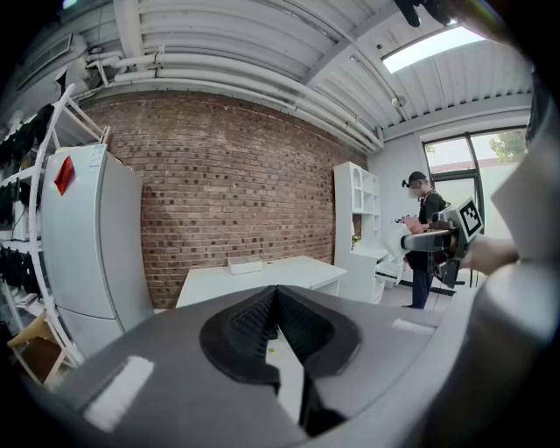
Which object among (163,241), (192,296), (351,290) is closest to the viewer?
(192,296)

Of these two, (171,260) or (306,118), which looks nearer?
(171,260)

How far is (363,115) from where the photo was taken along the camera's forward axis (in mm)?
1710

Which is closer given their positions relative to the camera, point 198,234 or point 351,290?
point 198,234

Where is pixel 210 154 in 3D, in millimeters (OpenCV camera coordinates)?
(-628, -634, 1069)

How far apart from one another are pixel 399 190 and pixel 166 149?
3540 millimetres

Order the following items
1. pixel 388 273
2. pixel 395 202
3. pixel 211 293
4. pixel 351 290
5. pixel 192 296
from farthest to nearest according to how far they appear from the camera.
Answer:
pixel 395 202 > pixel 351 290 > pixel 388 273 > pixel 211 293 > pixel 192 296

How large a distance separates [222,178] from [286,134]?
0.985m

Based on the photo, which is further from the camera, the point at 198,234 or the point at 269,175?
the point at 269,175

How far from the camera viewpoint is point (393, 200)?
2124 mm

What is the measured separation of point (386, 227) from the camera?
226.0cm

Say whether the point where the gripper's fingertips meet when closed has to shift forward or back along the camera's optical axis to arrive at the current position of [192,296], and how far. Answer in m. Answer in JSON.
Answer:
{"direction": "forward", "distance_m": 0.521}

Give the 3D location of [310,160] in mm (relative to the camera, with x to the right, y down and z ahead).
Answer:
(427, -828, 1640)

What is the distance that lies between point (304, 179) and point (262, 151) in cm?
61.2

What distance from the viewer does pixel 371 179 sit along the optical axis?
1.947 meters

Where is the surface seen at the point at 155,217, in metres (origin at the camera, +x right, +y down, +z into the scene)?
(-1.021, -0.042, 0.864)

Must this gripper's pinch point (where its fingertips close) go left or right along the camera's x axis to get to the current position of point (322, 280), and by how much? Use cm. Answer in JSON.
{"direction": "right", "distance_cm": 32.9}

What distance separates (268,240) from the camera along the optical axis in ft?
4.472

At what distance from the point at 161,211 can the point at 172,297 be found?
0.782 meters

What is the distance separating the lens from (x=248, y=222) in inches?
49.50

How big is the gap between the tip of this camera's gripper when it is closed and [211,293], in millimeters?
809

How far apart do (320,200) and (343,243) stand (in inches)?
26.17

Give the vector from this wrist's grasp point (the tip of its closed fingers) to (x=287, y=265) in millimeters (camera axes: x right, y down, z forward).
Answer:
(82, 364, 1130)

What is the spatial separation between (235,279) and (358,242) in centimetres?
201.5

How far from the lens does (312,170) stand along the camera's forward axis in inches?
65.32

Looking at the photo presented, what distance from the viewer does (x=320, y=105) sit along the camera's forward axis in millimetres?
1409

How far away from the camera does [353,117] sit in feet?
4.698
